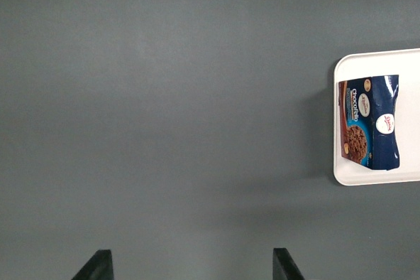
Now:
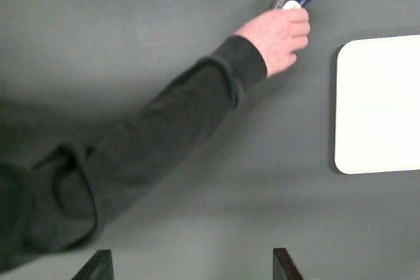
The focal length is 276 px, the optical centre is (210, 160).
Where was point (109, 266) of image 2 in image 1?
on the gripper
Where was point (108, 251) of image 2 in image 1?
on the gripper
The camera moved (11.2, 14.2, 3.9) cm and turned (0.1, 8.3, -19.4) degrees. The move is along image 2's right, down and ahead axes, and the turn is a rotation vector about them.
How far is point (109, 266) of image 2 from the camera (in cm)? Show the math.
Same point in image 1: it moves with the camera, so can't triangulate
Depth ≈ 13.3 cm
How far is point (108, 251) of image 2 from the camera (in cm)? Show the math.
Same point in image 1: it moves with the camera, so can't triangulate
Depth ≈ 14.0 cm
